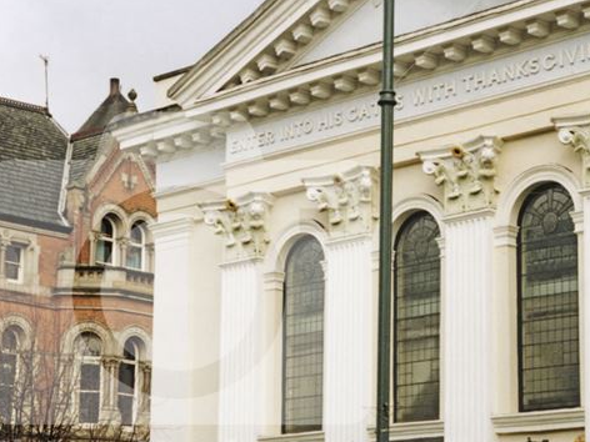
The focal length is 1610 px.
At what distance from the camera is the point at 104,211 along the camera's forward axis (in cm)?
4906

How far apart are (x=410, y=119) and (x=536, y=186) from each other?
2.84m

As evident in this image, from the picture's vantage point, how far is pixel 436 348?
1129 inches

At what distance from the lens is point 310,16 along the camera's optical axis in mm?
30680

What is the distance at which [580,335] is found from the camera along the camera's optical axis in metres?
26.4

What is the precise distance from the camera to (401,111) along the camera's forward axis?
2937 centimetres

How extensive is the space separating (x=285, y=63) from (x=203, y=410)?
7142 mm

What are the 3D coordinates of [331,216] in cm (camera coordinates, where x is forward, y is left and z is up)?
(2991, -68, 8)

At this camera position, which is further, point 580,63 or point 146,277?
point 146,277

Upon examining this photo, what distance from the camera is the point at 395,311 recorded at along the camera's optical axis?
97.0ft

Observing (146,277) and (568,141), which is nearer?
(568,141)

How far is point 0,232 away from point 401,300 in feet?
66.8

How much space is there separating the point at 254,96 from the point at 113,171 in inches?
751

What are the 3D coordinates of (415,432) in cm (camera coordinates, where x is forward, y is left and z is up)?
(2839, -212, -372)

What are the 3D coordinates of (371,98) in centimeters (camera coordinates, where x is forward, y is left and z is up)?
(2984, -140, 225)

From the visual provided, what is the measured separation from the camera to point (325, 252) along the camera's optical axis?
30.3 m

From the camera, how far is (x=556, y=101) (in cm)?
2702

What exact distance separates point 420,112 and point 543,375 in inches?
207

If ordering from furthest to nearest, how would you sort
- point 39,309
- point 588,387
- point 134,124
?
point 39,309 > point 134,124 > point 588,387

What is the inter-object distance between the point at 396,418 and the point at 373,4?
7623 mm

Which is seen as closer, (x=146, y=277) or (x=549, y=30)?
(x=549, y=30)

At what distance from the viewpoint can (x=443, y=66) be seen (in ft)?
93.8

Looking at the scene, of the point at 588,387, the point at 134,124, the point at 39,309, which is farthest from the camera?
the point at 39,309
